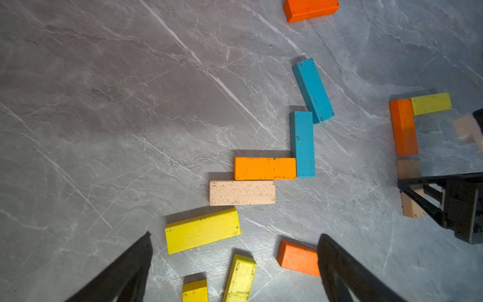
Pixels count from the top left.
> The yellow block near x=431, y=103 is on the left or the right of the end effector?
right
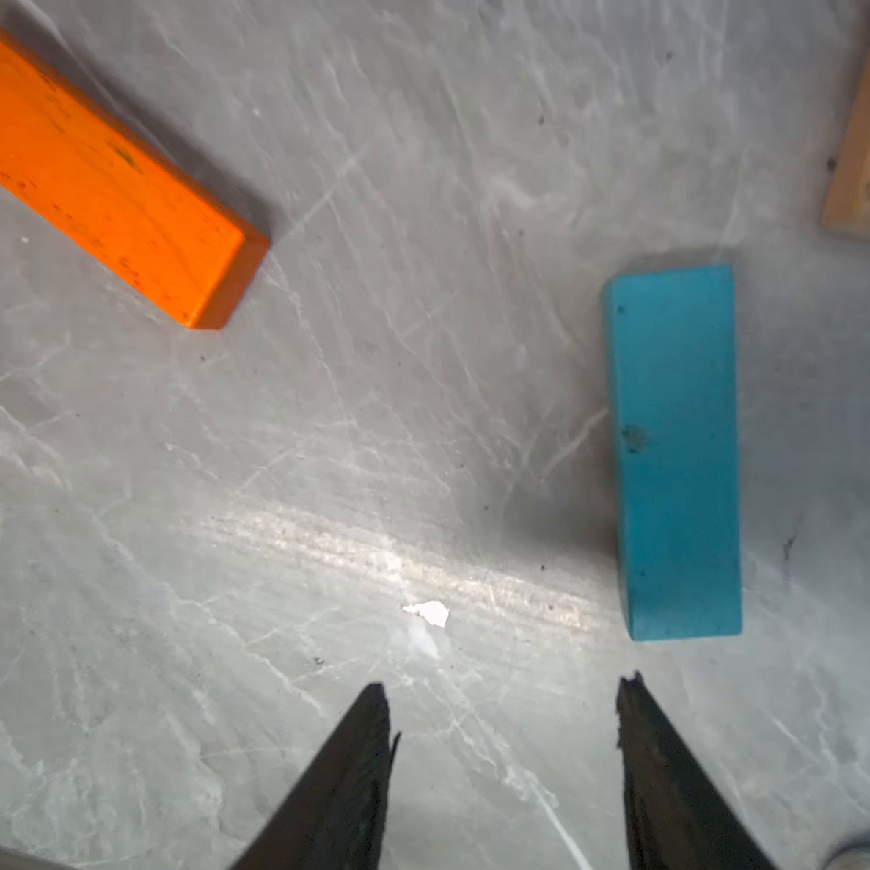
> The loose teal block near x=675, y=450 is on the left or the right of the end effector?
right
